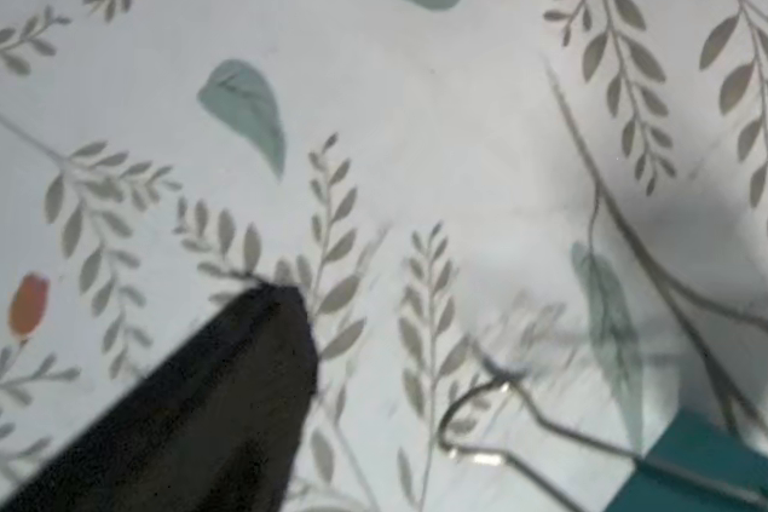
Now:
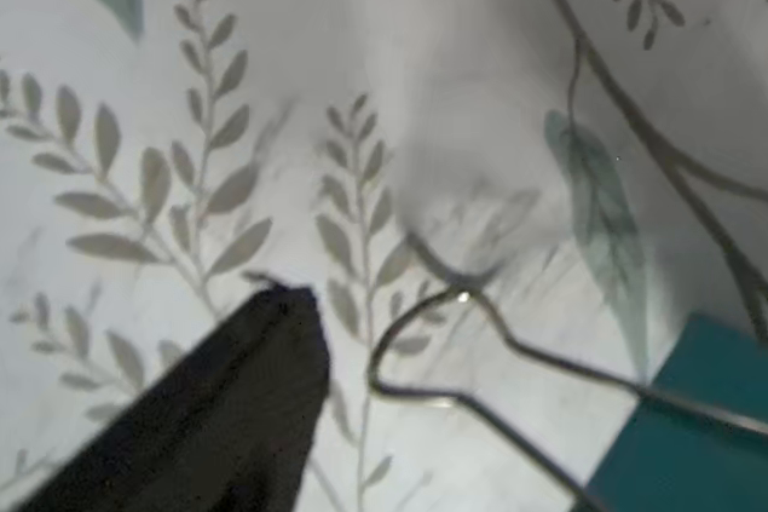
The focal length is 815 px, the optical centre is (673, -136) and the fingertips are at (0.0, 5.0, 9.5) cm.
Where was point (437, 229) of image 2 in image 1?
[487, 332]
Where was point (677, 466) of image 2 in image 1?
out of view
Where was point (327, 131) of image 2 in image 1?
[410, 251]
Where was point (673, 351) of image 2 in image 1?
[662, 435]
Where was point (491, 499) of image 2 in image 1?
out of view
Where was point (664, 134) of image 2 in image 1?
[660, 263]
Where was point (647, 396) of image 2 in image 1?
[641, 463]
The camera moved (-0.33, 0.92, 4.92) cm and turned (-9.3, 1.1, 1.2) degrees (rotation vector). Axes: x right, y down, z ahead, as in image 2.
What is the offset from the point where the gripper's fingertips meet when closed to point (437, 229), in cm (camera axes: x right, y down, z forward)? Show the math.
Match in image 1: (487, 332)
Lens distortion: small
Without the rotation = (487, 332) rotated by (9.3, -1.1, -1.2) degrees = (493, 175)
Disparity in x = 493 - 437 = 56 px
Pixels from centre = 493 - 673 = -180 px
Depth = (focal length · move right - pixels from centre · move ahead) / disparity = (815 · (-0.33) - (-180) · 4.92) / 56 = (-268.95 - (-885.6)) / 56 = 616.65 / 56 = 11.0 cm
Right of the camera ≈ -3.2 cm
Down from the camera ≈ 4.6 cm
Offset = (right, down, depth) - fingertips = (-3.2, 4.6, 11.0) - (0.0, 5.0, 9.5) = (-3.2, -0.4, 1.5) cm
Between the fingers? no
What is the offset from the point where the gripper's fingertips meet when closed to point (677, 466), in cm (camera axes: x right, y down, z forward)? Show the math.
Match in image 1: out of view, so can't triangulate
Depth ≈ 9.3 cm
Right of the camera ≈ 0.0 cm
Down from the camera ≈ 6.4 cm
Offset = (right, down, depth) - fingertips = (0.0, 6.4, 9.3) - (0.0, 5.0, 9.5) = (0.0, 1.4, -0.2) cm
Between the fingers? maybe
